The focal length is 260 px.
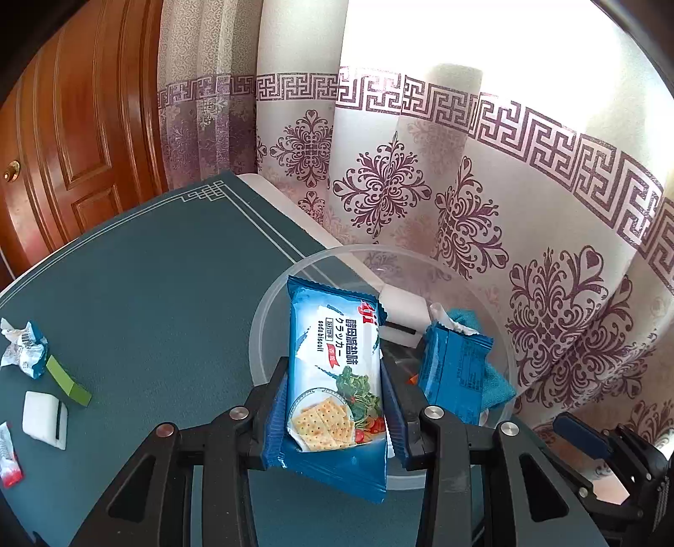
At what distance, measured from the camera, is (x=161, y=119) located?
1.267 ft

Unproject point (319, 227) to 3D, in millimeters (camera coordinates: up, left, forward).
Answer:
(93, 27, 344)

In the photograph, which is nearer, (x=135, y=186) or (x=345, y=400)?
(x=345, y=400)

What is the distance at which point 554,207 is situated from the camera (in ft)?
0.459

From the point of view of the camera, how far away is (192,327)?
8.34 inches

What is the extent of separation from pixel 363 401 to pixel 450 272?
0.664 feet

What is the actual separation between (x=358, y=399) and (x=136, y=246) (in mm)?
354

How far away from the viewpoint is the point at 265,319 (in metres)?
0.191

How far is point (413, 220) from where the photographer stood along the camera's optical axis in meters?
0.338

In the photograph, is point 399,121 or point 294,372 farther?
point 399,121

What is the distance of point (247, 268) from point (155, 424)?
18.7 cm

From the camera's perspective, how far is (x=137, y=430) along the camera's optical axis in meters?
0.138

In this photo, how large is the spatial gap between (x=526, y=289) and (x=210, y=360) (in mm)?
278

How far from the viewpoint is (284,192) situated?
1.446ft

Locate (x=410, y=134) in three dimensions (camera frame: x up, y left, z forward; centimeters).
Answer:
(19.2, -8.5, 25.6)

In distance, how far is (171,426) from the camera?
63 millimetres

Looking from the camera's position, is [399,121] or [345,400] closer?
[345,400]

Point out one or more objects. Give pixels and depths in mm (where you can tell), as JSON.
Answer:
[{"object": "teal table", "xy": [169, 295], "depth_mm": 232}, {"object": "crumpled blue-and-white wrapper", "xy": [23, 349]}, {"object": "white box", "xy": [44, 419]}, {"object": "green block", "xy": [68, 381]}, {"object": "clear plastic bowl", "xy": [270, 303]}, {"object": "dark blue wrapped pack", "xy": [455, 370], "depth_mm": 154}]
